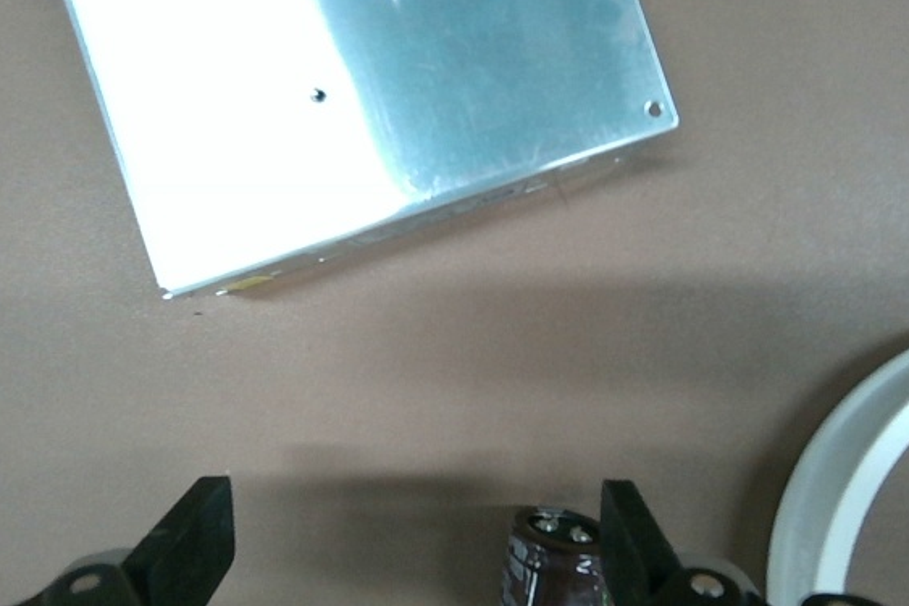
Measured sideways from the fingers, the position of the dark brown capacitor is 37 mm to the right.
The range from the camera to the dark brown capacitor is 163 mm.
